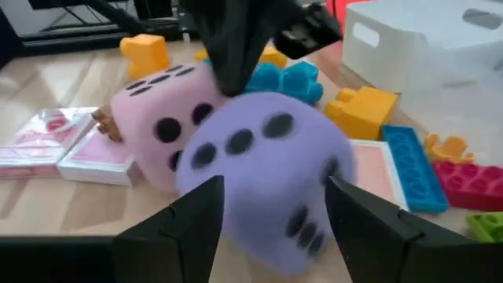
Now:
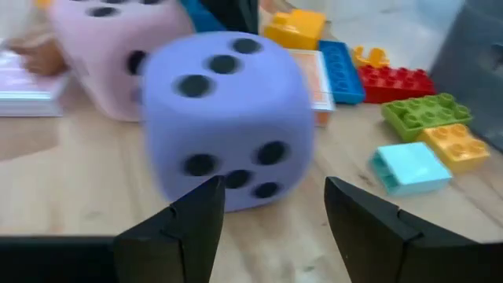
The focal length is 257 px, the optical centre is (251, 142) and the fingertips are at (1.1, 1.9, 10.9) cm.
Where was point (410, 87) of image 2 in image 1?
out of view
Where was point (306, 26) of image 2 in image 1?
[374, 108]
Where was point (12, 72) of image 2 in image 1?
[96, 143]
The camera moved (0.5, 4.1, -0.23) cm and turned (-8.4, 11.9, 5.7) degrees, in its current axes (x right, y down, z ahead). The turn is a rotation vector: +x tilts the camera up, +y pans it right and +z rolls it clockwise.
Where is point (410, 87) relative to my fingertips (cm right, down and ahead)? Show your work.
In image 1: out of view, so can't triangulate
Estimated depth ≈ 22.7 cm
Right of the camera ≈ 14.2 cm
Down from the camera ≈ -4.9 cm
From the fingertips = (right, down, depth) - fingertips = (14.2, -4.9, 22.7) - (1.1, 1.9, 10.9) = (13.1, -6.8, 11.8) cm
Would closing now pinch that exact spot? no
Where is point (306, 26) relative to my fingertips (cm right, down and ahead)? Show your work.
In image 1: (374, 108)
Lens distortion: small
With the camera's turn undone = (374, 108) rotated by (8.4, -11.9, -5.7) degrees = (311, 63)
Shift in y = 63 - 26 = 37 px
Pixels from centre = 63 - 142 = -79 px
Depth = (focal length · move down - pixels from centre · move ahead) / shift = (257 · 4.1 - (-79) · (-0.23)) / 37 = (1053.7 - 18.17) / 37 = 1035.53 / 37 = 28.0 cm
Right of the camera ≈ 6.0 cm
Down from the camera ≈ -12.8 cm
From the fingertips = (right, down, depth) - fingertips = (6.0, -12.8, 28.0) - (1.1, 1.9, 10.9) = (4.9, -14.7, 17.1) cm
Would closing now pinch that exact spot? no
